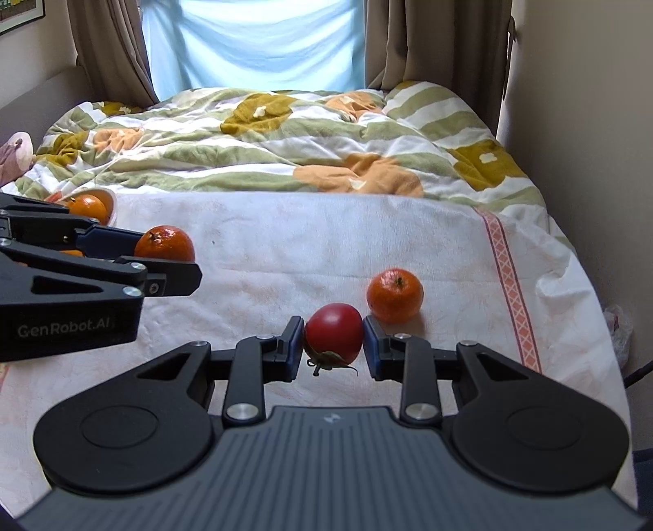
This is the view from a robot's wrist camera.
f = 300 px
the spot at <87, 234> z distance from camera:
12.7 centimetres.
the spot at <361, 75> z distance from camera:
129.6 centimetres.
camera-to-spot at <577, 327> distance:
16.6 centimetres.
